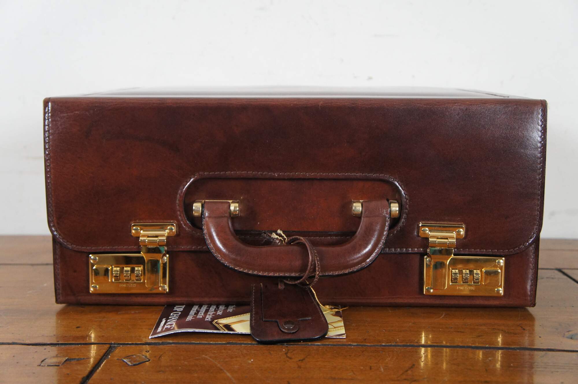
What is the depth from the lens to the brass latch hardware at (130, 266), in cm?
63.5
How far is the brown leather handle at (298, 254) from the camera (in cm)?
62.0
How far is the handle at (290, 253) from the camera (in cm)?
62.0
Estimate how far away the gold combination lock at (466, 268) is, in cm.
63.1
